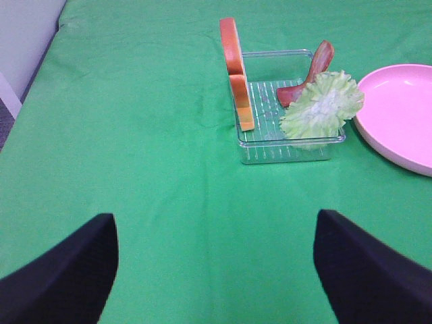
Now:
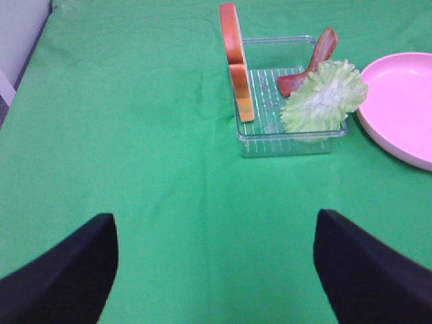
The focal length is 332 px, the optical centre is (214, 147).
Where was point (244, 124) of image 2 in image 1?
[244, 133]
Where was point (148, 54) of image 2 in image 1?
[151, 68]
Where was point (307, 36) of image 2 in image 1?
[305, 50]
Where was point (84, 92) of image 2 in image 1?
[89, 103]
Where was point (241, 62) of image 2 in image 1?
[241, 73]
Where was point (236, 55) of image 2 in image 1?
[236, 66]
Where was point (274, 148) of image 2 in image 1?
[274, 155]
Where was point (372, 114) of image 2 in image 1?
[369, 122]
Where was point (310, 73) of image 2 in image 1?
[308, 84]
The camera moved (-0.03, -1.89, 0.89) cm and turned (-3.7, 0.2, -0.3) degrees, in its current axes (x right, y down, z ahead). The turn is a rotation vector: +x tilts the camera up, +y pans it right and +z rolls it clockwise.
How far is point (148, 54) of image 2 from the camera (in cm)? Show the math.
Match in image 1: (151, 68)
Lens distortion: small
Without the rotation = (151, 68) rotated by (3.7, -0.2, 0.3) degrees = (149, 45)
Disparity in y = 45 - 54 = -9 px, too small to triangulate
Depth by eye ≈ 56.9 cm
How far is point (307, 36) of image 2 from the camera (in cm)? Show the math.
Match in image 1: (305, 50)
Lens distortion: small
Without the rotation = (305, 50) rotated by (3.7, -0.2, 0.3) degrees = (306, 27)
Disparity in y = 27 - 36 = -9 px, too small to triangulate
Depth by eye ≈ 51.3 cm
